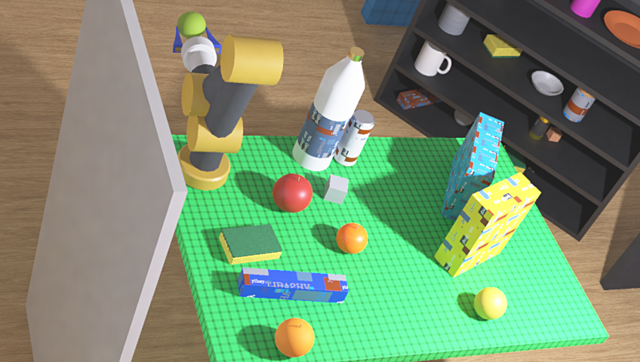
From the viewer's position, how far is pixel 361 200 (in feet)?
7.40

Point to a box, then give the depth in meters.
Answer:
(473, 164), 2.216 meters

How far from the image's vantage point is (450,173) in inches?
95.25

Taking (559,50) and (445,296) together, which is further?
(559,50)

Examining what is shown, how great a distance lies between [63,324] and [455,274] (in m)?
0.82

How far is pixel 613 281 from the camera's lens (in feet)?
10.52

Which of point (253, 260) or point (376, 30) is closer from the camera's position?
point (253, 260)

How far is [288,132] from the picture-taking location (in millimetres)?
3282

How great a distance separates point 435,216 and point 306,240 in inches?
13.29

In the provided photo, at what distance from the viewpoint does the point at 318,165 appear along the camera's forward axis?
89.22 inches

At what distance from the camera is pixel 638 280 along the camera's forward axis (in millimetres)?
3249

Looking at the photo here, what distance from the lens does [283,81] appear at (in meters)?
3.45

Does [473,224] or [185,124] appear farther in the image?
[185,124]

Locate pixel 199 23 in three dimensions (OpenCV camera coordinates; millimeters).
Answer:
(-263, -344, 2245)

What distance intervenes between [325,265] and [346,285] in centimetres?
9.1

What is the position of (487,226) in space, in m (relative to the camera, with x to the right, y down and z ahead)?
(0.337, 0.092, 2.073)

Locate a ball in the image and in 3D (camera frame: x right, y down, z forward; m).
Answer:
[490,303], at (0.345, 0.249, 2.084)

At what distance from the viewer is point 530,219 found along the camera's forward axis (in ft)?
7.86

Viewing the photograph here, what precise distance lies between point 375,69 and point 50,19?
1132 millimetres
